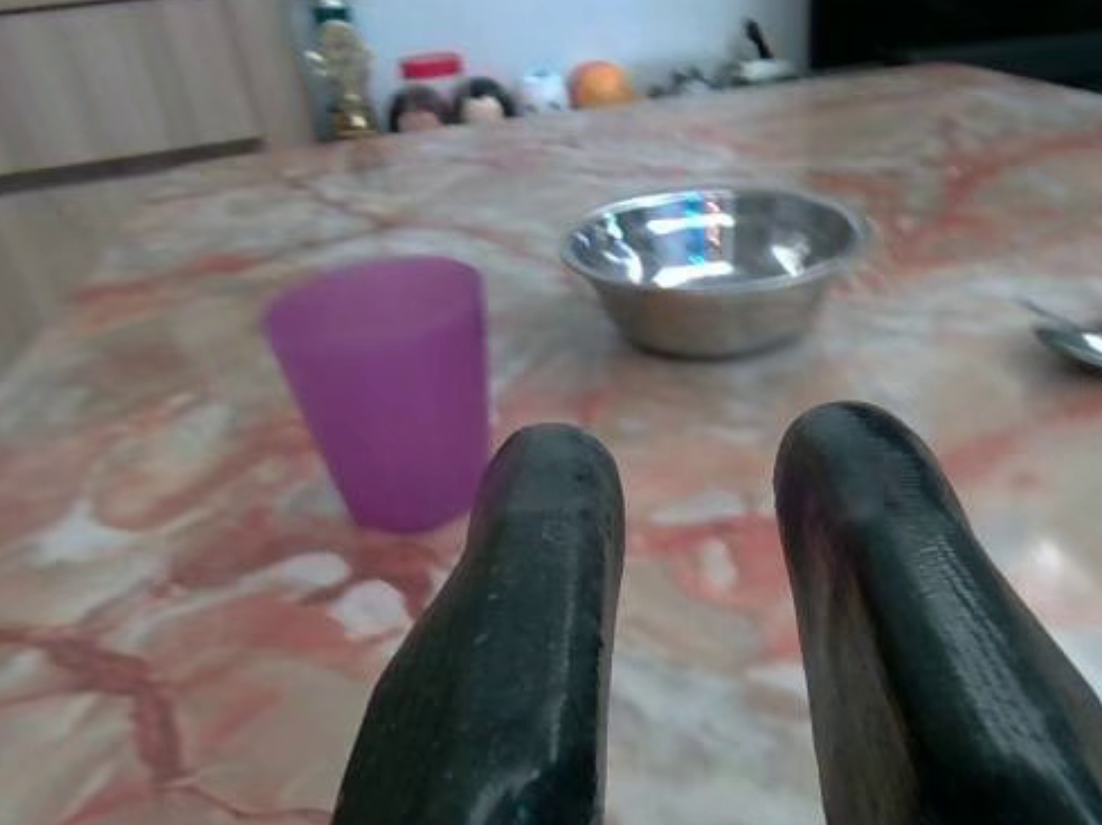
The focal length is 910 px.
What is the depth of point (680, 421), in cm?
39.3
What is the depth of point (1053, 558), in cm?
29.9
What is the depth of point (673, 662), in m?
0.274
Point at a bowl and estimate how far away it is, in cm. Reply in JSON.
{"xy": [738, 259], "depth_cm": 48.4}
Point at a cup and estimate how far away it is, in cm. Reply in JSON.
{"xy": [378, 396], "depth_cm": 29.5}
